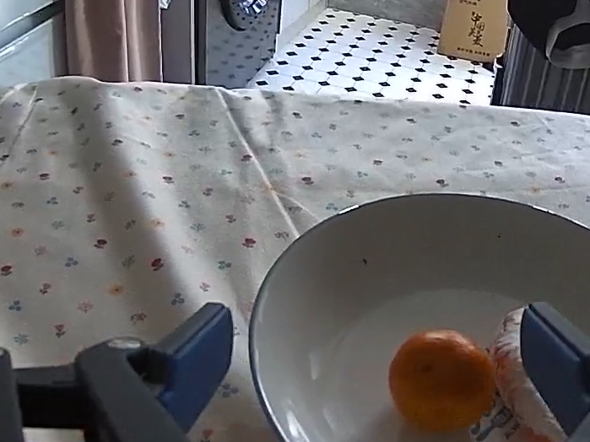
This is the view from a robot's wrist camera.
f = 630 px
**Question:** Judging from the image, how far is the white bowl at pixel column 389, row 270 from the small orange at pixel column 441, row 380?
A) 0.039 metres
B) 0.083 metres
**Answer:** B

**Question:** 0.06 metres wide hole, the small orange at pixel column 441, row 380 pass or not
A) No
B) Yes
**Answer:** B

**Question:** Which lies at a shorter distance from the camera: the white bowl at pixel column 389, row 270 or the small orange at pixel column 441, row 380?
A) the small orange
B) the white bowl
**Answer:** A

